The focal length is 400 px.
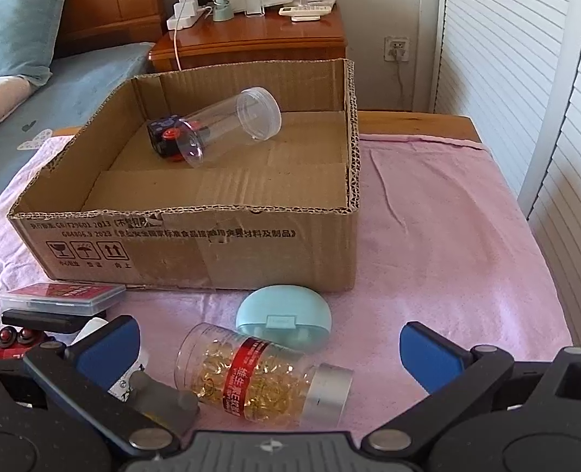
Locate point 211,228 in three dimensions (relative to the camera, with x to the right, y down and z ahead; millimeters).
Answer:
(-46, -4, 237)

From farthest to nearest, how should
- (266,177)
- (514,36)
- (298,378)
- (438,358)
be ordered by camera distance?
1. (514,36)
2. (266,177)
3. (298,378)
4. (438,358)

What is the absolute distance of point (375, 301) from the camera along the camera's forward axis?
0.892 feet

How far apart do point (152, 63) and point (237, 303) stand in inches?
32.94

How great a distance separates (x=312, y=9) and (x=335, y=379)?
98.1 centimetres

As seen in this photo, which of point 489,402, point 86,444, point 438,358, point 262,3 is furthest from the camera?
point 262,3

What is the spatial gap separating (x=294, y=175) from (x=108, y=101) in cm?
21.5

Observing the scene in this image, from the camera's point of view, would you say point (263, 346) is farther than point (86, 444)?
Yes

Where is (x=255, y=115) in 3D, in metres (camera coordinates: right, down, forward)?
(-0.032, -0.112, 0.366)

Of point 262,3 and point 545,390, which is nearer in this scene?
point 545,390

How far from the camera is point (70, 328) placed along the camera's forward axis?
0.229m

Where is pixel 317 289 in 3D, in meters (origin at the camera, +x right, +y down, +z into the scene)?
(0.018, 0.035, 0.269)

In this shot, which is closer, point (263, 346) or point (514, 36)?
point (263, 346)

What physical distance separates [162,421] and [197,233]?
0.367ft

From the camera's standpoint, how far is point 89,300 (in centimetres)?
23.9

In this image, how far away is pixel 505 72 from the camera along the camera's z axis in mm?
716

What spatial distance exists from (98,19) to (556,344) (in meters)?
1.262

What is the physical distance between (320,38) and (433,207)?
658mm

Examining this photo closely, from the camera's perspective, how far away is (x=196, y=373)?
0.201 m

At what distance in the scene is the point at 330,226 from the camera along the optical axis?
0.747 ft

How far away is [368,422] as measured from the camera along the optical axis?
212 millimetres

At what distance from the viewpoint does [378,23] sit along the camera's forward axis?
1.157m

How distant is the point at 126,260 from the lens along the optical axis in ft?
0.878
